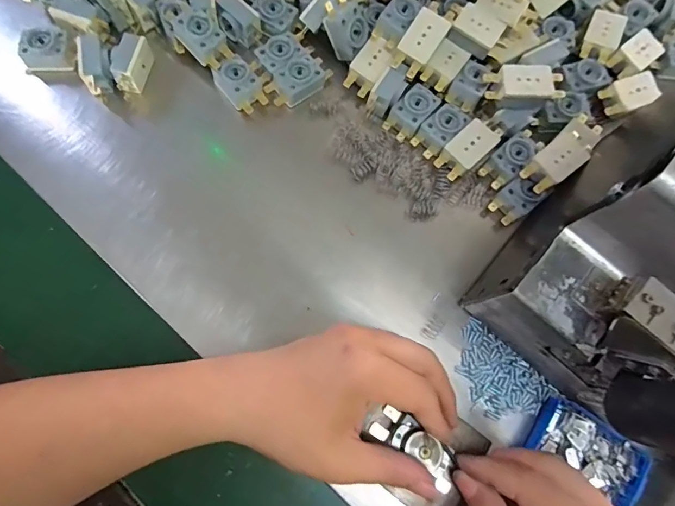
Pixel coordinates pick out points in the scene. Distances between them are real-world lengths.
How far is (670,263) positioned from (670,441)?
90 mm

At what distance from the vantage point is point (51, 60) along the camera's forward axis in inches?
13.09

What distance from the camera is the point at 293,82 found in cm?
33.8

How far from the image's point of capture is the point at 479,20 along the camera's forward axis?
352 millimetres

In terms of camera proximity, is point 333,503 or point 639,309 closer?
point 639,309

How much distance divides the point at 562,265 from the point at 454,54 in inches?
7.97

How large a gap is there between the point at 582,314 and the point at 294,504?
23.6 centimetres

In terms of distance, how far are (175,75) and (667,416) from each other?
399mm

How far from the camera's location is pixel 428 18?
1.090 feet

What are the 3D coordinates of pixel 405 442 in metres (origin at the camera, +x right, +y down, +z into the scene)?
(0.040, 0.115, 0.258)

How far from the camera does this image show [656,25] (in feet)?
1.302

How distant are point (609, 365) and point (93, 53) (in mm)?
416

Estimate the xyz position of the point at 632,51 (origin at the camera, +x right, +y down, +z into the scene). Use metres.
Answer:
(0.247, -0.169, 0.373)

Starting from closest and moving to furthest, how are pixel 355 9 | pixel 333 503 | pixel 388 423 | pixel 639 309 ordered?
pixel 639 309 → pixel 388 423 → pixel 333 503 → pixel 355 9

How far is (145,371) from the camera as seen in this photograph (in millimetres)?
261

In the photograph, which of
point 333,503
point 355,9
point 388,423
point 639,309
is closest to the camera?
point 639,309

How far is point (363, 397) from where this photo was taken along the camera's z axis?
22.8 centimetres

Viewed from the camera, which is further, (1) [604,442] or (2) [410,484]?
(1) [604,442]

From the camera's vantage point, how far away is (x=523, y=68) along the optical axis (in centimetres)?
32.9

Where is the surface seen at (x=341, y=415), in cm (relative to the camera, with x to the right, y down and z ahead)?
(0.2, 8.9, 23.1)

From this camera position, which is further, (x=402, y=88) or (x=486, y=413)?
(x=402, y=88)

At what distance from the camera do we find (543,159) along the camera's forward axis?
326 mm

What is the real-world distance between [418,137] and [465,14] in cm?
10.6
